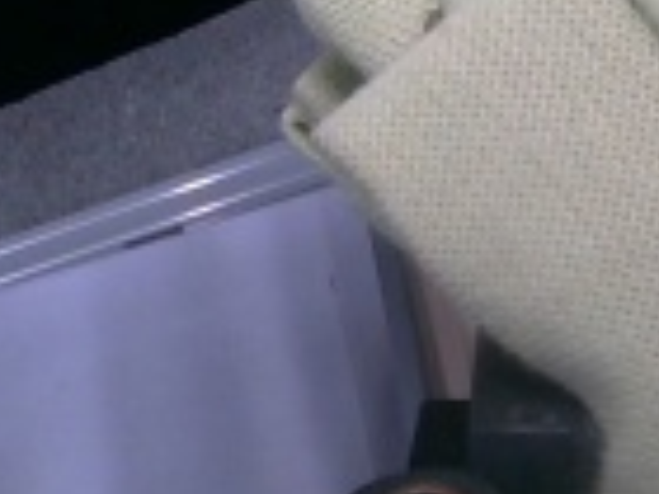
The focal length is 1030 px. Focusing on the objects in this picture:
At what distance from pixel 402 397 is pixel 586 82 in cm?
18.0

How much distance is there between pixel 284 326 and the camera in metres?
0.272

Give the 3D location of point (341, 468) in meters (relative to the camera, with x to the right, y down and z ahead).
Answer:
(0.004, 0.052, 0.245)

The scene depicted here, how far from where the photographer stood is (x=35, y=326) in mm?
299

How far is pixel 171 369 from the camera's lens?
0.277m

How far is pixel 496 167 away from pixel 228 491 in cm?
19.0

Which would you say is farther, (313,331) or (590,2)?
(313,331)

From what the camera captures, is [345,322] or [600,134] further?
[345,322]

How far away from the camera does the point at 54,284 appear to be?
1.002 ft

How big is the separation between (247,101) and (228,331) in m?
1.013

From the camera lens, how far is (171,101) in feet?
4.299

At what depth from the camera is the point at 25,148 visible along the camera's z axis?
1.351m

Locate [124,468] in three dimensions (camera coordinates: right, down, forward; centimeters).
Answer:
(-4.9, 5.5, 26.5)

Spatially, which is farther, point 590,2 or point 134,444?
point 134,444

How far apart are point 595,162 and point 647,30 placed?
0.011 meters

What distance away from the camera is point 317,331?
10.57 inches

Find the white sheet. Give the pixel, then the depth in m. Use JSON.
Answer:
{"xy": [162, 406], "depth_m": 0.271}

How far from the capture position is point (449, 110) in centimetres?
7.7
